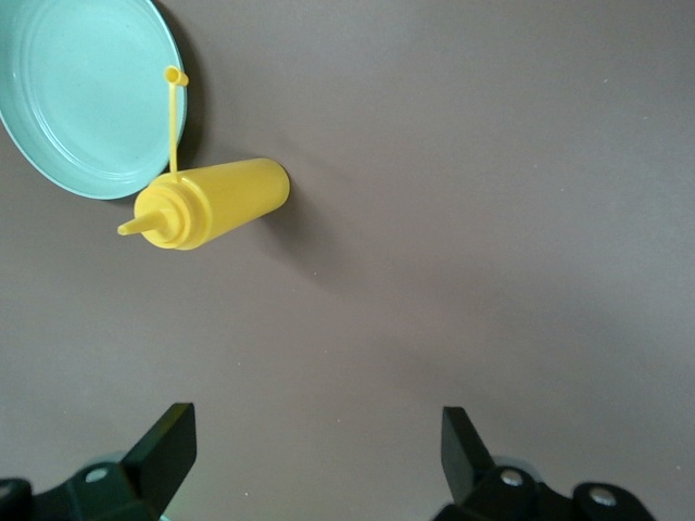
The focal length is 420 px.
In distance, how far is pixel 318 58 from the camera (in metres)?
0.34

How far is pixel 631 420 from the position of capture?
36.8cm

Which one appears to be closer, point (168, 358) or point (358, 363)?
point (358, 363)

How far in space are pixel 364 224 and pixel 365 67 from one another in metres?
0.13

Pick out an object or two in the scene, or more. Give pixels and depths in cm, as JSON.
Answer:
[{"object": "plate", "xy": [87, 99], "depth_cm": 38.9}, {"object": "bottle", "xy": [213, 203], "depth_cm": 25.6}]

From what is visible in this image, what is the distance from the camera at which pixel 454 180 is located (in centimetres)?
34.2

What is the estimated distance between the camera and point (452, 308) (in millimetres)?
374

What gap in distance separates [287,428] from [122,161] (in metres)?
0.32

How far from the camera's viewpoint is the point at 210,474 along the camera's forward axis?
0.50 meters

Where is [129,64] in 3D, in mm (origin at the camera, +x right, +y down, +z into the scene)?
(-196, -176, 370)

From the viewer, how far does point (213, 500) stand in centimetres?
51.3

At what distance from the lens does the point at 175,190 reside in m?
0.24

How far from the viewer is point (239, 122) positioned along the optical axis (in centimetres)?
36.8

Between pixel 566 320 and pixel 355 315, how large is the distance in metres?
0.18

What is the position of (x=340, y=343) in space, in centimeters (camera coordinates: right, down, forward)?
(-1.0, 7.9, 40.9)

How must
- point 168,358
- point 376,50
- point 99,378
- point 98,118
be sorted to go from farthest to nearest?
1. point 99,378
2. point 168,358
3. point 98,118
4. point 376,50

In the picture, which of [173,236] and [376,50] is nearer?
[173,236]

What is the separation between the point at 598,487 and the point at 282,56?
35.1 cm
